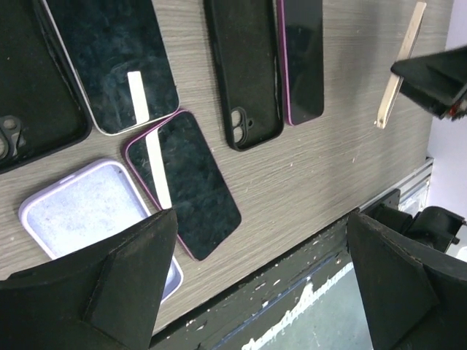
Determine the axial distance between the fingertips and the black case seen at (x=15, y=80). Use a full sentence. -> Projected onto the approach axis, the distance from the fingertips to the black case seen at (x=15, y=80) comes to 3.4 inches.
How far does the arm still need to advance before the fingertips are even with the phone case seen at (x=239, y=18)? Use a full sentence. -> Moving straight along its axis, the tool tip reaches the level of the phone case seen at (x=239, y=18) after 8.6 inches.
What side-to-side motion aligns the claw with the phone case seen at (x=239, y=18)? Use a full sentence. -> Relative to the jaws, the side-to-side position of the phone case seen at (x=239, y=18) is 0.8 inches to the left.
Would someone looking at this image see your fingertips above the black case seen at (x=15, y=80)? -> No.
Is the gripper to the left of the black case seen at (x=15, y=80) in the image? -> no
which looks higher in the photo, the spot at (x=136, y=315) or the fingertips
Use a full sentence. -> The fingertips are higher in the photo.
